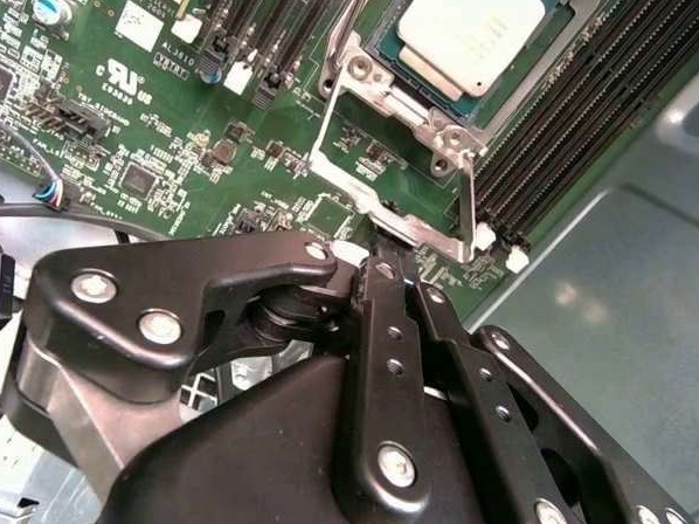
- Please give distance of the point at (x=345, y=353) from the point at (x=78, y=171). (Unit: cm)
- ~14.8 centimeters.
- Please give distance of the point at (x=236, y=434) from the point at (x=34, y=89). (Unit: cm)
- ~16.9 centimeters.
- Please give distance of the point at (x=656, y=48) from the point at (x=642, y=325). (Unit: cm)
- ~10.9 centimeters.
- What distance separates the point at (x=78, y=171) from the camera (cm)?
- ~18.4 centimeters.
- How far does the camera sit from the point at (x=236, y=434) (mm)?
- ~64 millimeters.
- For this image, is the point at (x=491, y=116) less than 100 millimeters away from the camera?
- No.
